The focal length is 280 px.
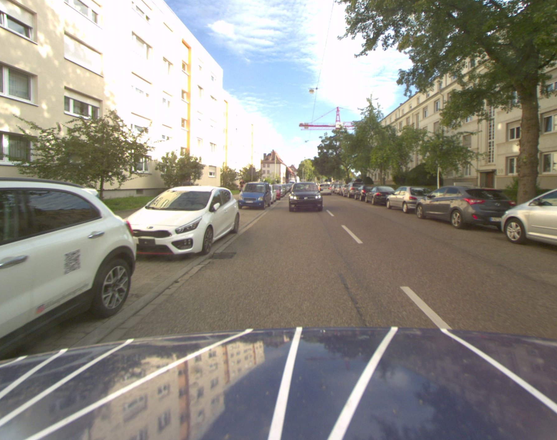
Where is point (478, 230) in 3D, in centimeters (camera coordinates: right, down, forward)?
(689, 37, 921)

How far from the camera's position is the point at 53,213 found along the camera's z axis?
9.91 feet

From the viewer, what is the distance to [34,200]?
9.18 ft

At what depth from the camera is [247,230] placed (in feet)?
34.5

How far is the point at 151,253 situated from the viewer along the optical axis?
18.2 ft

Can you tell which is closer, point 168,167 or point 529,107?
point 529,107

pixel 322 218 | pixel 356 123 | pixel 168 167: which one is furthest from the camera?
pixel 356 123

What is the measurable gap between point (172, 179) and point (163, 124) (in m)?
4.59

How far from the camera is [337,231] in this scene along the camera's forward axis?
9364 millimetres

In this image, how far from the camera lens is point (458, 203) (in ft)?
29.1

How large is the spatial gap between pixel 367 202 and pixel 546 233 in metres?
15.8

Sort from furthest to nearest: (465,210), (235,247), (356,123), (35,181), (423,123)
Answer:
1. (423,123)
2. (356,123)
3. (35,181)
4. (465,210)
5. (235,247)

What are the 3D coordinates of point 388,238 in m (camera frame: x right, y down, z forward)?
(3.18, 0.50, 7.91)

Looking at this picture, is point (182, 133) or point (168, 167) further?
point (182, 133)

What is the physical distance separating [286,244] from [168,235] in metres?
3.23

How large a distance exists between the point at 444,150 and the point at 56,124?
2296cm

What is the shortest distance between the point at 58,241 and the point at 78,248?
0.18 meters

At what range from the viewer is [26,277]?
248 centimetres

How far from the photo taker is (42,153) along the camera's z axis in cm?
1117

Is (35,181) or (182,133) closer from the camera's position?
(35,181)

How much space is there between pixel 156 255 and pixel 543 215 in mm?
8135

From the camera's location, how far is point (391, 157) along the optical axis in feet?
101

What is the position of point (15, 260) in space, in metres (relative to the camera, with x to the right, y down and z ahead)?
(-2.06, 0.30, 2.45)
